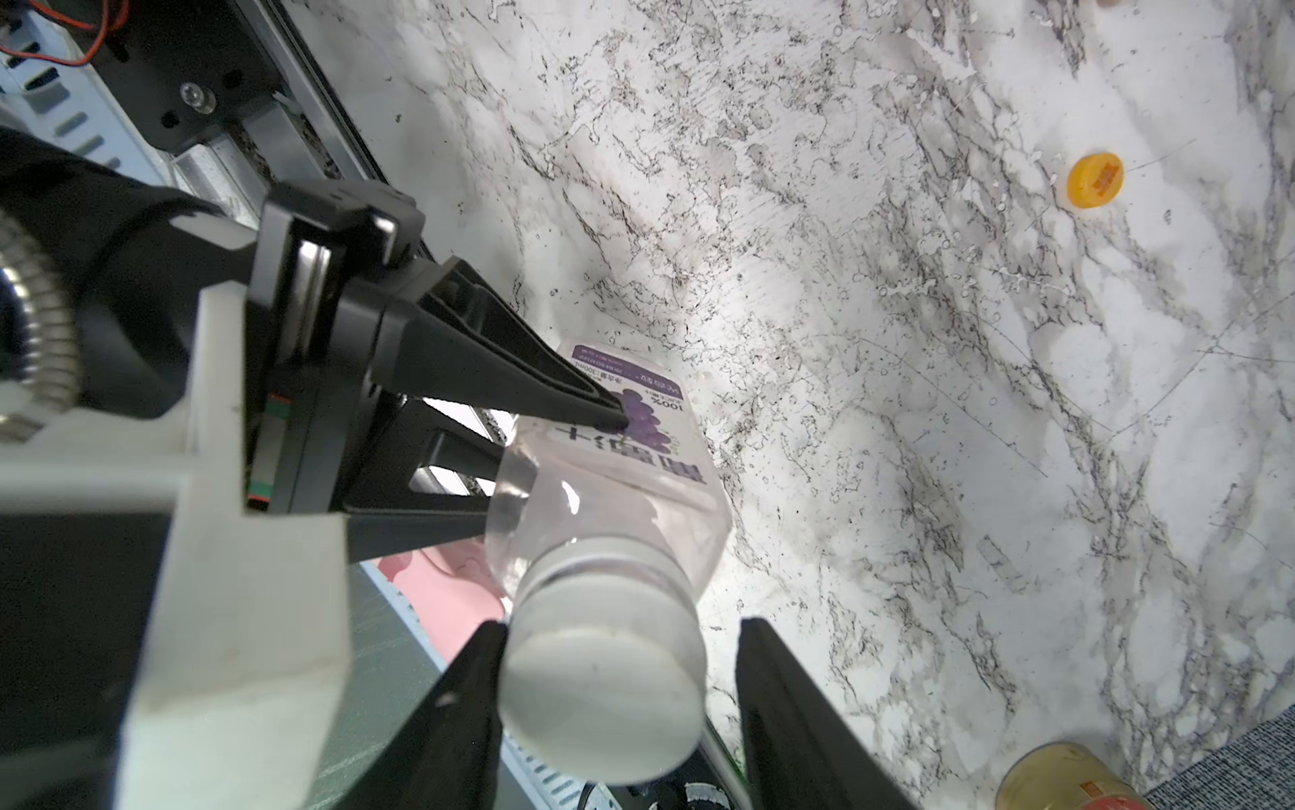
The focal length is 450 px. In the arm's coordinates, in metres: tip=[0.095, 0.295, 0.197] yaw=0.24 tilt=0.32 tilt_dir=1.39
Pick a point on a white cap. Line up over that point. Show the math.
White cap: at (604, 653)
Spot straight below the gripper: (633, 651)
Offset right in the picture ~ -0.007 m
Offset up in the picture ~ 0.009 m
Picture right, in the arm's axes = (cos(yaw), sin(yaw)) = (cos(0.24), sin(0.24)) = (0.971, 0.238)
Picture up, in the arm's axes = (-sin(yaw), cos(yaw)) = (-0.238, 0.971)
Move = offset right * picture right + offset up * picture up = -0.007 * (0.971, 0.238) + 0.009 * (-0.238, 0.971) = (-0.009, 0.007) m
Target = tip + move = (0.095, 0.295) + (-0.009, 0.007) = (0.086, 0.302) m
Length of the move = sqrt((-0.009)**2 + 0.007**2) = 0.011 m
Lined up to begin with (within 0.02 m)? 0.011 < 0.02, so yes
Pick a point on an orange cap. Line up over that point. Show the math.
Orange cap: at (1095, 183)
Spot straight below the gripper: (633, 651)
Offset right in the picture ~ 0.308 m
Offset up in the picture ~ 0.138 m
Picture right, in the arm's axes = (cos(yaw), sin(yaw)) = (cos(0.24), sin(0.24)) = (0.971, 0.238)
Picture up, in the arm's axes = (-sin(yaw), cos(yaw)) = (-0.238, 0.971)
Move = offset right * picture right + offset up * picture up = 0.308 * (0.971, 0.238) + 0.138 * (-0.238, 0.971) = (0.266, 0.207) m
Target = tip + move = (0.095, 0.295) + (0.266, 0.207) = (0.361, 0.502) m
Length of the move = sqrt(0.266**2 + 0.207**2) = 0.337 m
Lined up to begin with (within 0.02 m)? 0.337 >= 0.02, so no
